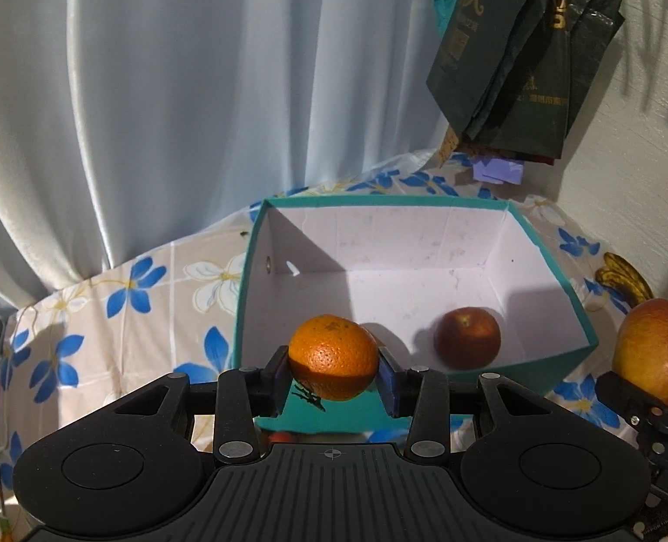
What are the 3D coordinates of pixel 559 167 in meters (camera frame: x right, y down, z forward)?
(0.451, -0.210, 0.514)

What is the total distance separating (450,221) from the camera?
14.37 inches

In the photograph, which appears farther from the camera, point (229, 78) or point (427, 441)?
point (229, 78)

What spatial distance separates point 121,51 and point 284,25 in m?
0.214

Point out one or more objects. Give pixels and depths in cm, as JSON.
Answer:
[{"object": "worktop", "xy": [125, 328], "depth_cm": 33.3}, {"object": "open teal cardboard box", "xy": [587, 337], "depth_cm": 21.5}, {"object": "smaller red apple", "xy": [467, 337], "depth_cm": 28.0}, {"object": "pale curtain", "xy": [156, 119], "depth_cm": 33.3}, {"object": "small lilac paper", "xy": [497, 171], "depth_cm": 46.3}]

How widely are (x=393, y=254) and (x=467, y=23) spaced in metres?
0.353

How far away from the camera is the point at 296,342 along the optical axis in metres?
0.132

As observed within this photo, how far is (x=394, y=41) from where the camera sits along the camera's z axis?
43.0 cm

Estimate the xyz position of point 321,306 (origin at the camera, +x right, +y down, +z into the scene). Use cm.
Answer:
(-1.5, 4.1, 36.8)

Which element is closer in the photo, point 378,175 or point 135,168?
point 135,168

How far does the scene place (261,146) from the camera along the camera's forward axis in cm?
46.5

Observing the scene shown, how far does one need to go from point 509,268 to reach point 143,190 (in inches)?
18.97

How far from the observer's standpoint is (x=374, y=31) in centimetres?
39.8

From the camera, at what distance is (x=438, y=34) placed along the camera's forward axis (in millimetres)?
438

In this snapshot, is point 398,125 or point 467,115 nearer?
point 467,115

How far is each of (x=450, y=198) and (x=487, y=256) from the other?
0.116m

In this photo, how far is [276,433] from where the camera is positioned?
0.804 feet

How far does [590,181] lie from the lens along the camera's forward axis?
46.4 centimetres
